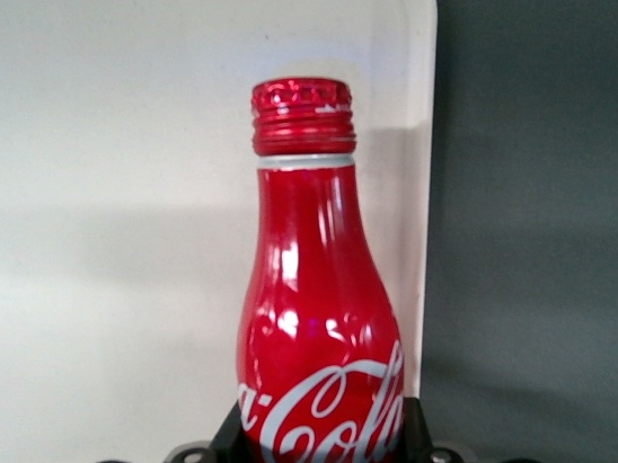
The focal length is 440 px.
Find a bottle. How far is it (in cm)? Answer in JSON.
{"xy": [318, 337], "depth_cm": 11.1}
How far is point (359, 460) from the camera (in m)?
0.119
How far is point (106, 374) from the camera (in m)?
0.208
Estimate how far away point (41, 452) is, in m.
0.221
